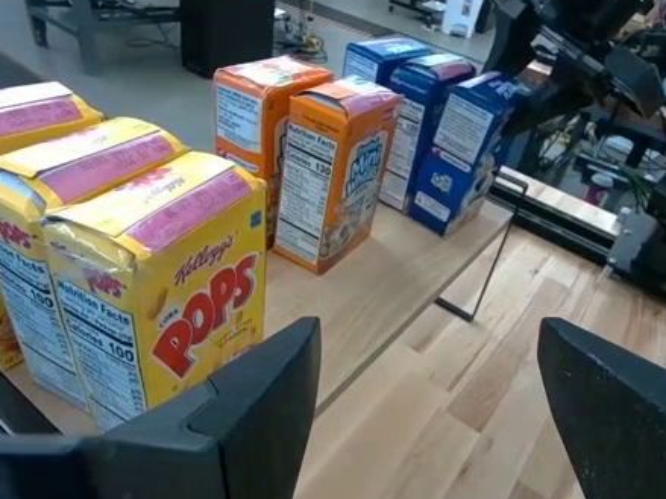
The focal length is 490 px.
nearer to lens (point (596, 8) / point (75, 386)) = point (75, 386)
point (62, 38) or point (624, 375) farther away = point (62, 38)
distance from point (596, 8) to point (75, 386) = 0.40 m
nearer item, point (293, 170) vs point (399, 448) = point (293, 170)
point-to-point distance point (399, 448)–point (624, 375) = 0.37 m
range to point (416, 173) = 0.41 m
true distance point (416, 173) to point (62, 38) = 3.97 m
